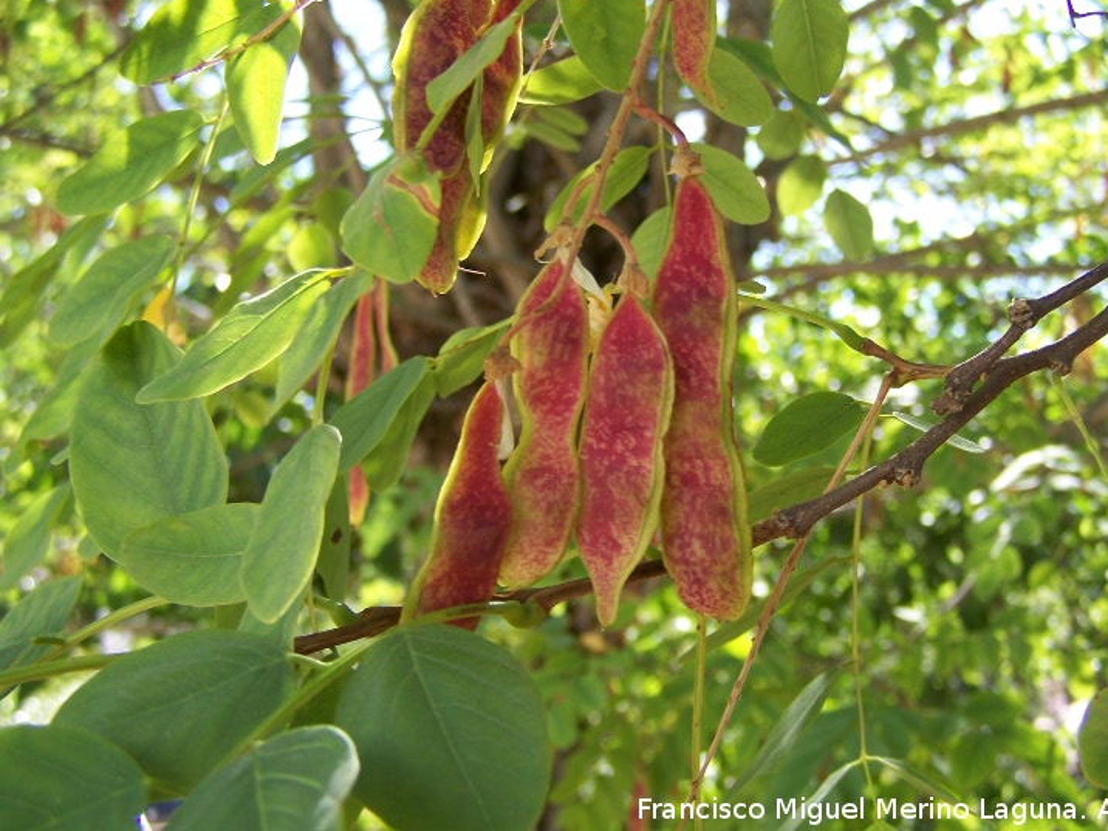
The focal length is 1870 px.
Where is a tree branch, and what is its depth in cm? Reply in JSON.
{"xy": [926, 443], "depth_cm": 36.5}
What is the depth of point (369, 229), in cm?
30.9
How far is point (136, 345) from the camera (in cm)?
37.9
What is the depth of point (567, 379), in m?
0.338
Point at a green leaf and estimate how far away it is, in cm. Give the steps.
Position in the image: (183, 701)
Edges: (53, 723), (291, 673)
Size in the image = sqrt((291 - 53)^2 + (723 - 673)^2) = 243 px
Physical size ≈ 3.9 cm
Distance from the camera = focal length * physical size / size in the image = 1870 * 3.9 / 243 = 30.0 cm
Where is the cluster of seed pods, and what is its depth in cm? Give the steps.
Position in the image: (608, 438)
Edges: (469, 624), (720, 218)
Size in the image = sqrt((720 - 469)^2 + (624 - 218)^2) = 477 px
Physical size ≈ 8.4 cm
Distance from the camera = focal length * physical size / size in the image = 1870 * 8.4 / 477 = 32.9 cm
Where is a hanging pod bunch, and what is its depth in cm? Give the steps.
Position in the image: (701, 412)
Edges: (695, 158), (711, 616)
Size in the image = sqrt((711 - 695)^2 + (616 - 158)^2) = 458 px
Physical size ≈ 8.1 cm
Distance from the camera = focal length * physical size / size in the image = 1870 * 8.1 / 458 = 33.1 cm
